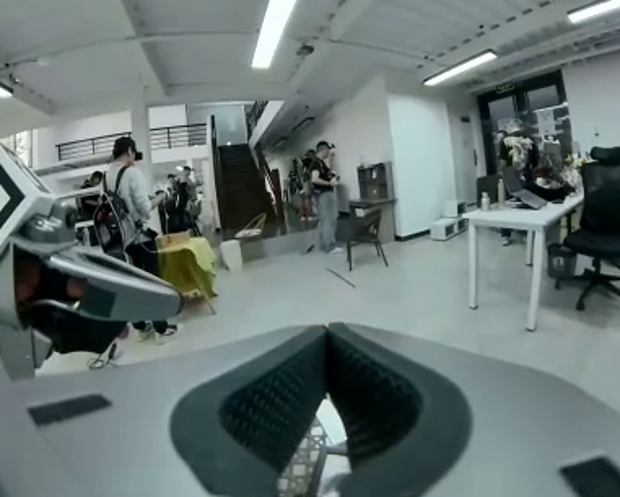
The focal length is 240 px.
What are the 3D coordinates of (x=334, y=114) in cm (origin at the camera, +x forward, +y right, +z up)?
(458.7, 49.3, 275.9)

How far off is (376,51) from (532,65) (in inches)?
108.39

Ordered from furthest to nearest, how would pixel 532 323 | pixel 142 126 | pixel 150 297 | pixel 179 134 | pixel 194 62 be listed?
pixel 179 134
pixel 142 126
pixel 194 62
pixel 532 323
pixel 150 297

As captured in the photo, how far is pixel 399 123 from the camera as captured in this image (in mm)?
3404

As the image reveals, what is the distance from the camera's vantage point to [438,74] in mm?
2636

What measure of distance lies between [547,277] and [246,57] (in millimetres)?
4238

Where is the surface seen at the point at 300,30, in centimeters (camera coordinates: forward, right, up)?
(209.1, -14.7, 241.5)

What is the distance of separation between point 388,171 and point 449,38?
2187 millimetres

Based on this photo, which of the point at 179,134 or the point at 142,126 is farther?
the point at 179,134

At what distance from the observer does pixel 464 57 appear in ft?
8.013

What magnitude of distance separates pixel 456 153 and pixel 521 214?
334.1 centimetres

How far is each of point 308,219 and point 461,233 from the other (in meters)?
2.775

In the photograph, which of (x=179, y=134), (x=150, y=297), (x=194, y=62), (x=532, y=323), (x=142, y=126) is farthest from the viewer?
(x=179, y=134)

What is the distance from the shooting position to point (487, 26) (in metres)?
1.845

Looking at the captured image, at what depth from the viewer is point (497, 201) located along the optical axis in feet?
5.469

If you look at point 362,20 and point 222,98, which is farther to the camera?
point 222,98

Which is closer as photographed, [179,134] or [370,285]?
[370,285]

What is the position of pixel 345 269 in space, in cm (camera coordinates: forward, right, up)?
(305.8, 44.2, -26.9)

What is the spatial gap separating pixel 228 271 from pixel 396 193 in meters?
2.802

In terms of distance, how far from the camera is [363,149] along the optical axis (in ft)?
13.356

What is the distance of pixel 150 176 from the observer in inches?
126.30

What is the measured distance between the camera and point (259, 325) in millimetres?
2102

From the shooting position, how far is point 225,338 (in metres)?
1.954
